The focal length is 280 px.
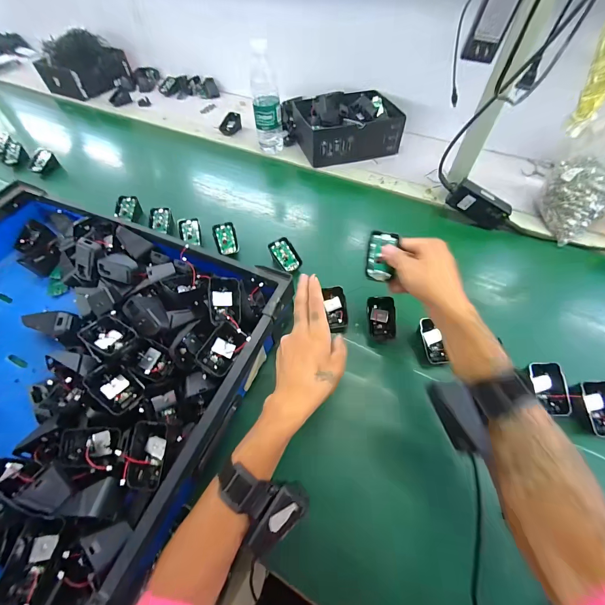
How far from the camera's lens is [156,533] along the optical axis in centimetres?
29.3

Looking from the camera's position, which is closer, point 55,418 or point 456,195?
point 55,418

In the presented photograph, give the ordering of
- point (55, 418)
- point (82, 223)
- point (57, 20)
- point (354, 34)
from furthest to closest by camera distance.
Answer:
1. point (57, 20)
2. point (354, 34)
3. point (82, 223)
4. point (55, 418)

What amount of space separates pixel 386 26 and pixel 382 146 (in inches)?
15.60

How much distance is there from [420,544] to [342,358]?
31.1 cm

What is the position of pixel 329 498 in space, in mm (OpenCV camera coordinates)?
(46, 327, 470)

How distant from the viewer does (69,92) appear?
1.04 m

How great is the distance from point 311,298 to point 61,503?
0.36 meters

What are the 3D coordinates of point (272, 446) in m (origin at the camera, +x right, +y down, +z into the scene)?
(-0.032, 0.151, 0.295)

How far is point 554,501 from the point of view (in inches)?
8.70

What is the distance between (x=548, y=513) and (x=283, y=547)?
0.37 metres

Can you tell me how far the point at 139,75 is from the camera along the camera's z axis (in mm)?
1021

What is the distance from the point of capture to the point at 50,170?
76.8 cm

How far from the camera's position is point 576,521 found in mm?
210

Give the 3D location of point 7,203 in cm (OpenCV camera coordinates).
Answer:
(-58.4, -19.5, 55.7)

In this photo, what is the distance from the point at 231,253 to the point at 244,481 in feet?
1.31

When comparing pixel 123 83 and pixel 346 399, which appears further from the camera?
pixel 123 83

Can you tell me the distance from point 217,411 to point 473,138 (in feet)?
2.06

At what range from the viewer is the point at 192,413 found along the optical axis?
1.226 feet

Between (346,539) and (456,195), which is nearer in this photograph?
(346,539)

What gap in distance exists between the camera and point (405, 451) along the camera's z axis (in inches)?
18.05

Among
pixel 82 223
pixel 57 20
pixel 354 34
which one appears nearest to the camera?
pixel 82 223

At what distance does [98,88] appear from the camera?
3.386ft
